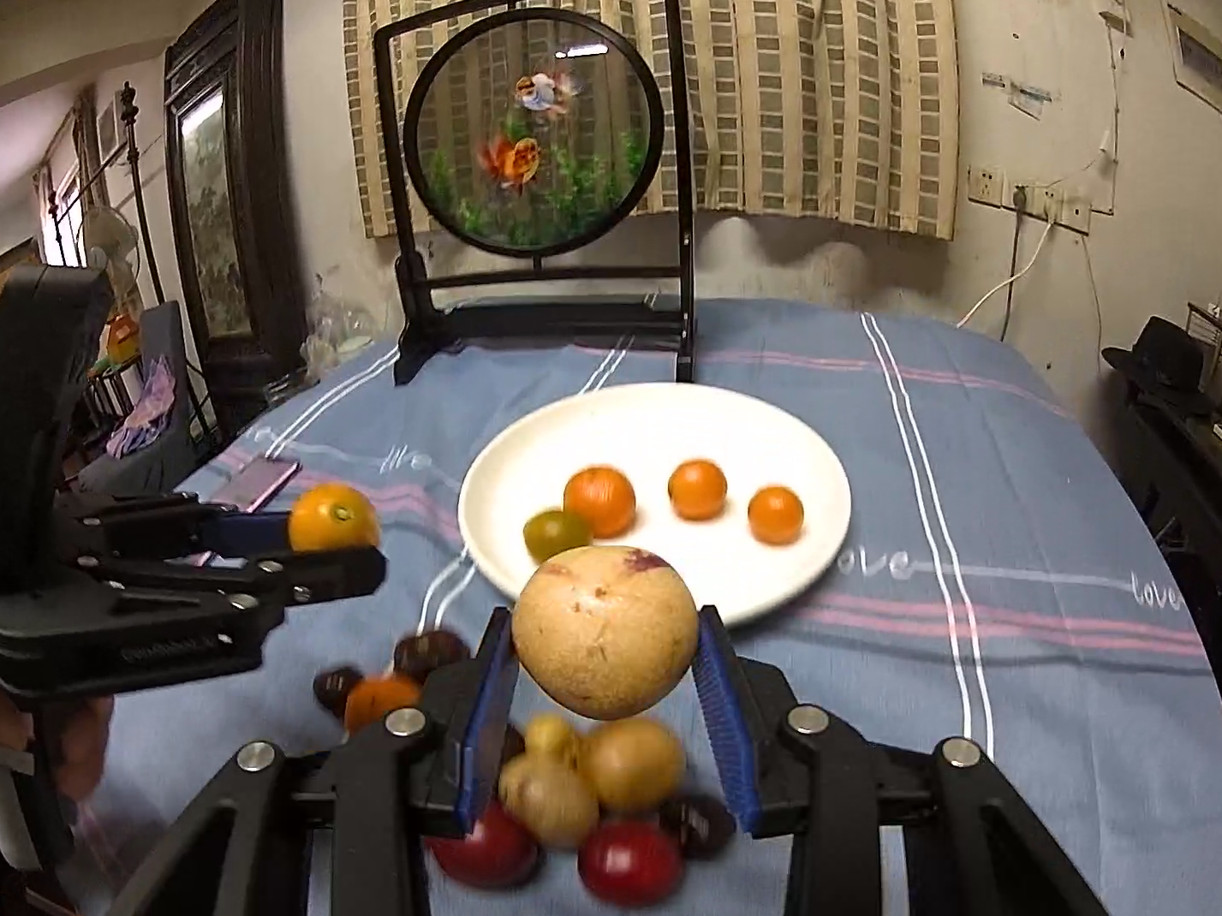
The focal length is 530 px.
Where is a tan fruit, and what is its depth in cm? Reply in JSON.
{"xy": [604, 622], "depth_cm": 9.8}
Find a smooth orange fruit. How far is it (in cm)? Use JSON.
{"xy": [699, 487], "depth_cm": 32.5}
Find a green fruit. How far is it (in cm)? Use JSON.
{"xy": [551, 533], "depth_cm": 29.3}
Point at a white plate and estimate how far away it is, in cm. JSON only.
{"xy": [637, 429], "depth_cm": 42.8}
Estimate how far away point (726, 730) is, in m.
0.081
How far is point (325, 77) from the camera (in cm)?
100.0
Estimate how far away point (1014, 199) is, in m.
0.753
